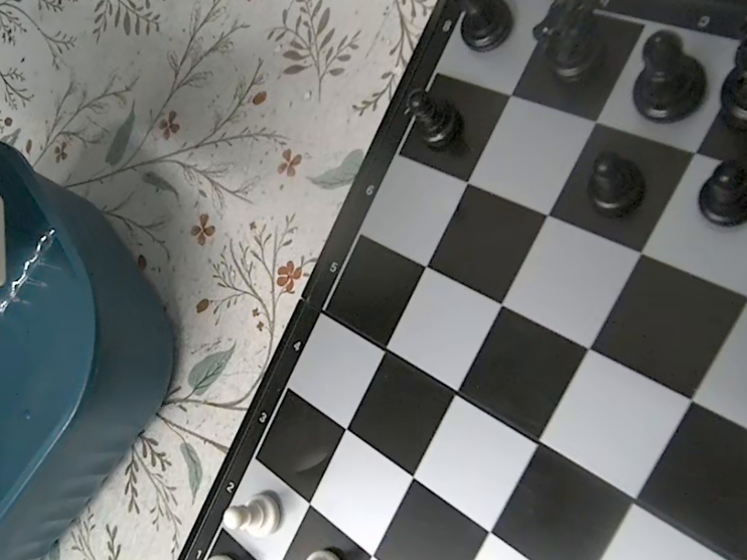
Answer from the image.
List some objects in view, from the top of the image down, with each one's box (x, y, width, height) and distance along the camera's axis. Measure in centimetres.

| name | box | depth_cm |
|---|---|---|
| black chess piece | [633, 30, 74, 92] | 19.9 |
| black chess piece | [406, 90, 57, 60] | 24.7 |
| black chess piece | [587, 151, 58, 67] | 21.0 |
| white chess piece | [222, 492, 60, 44] | 26.7 |

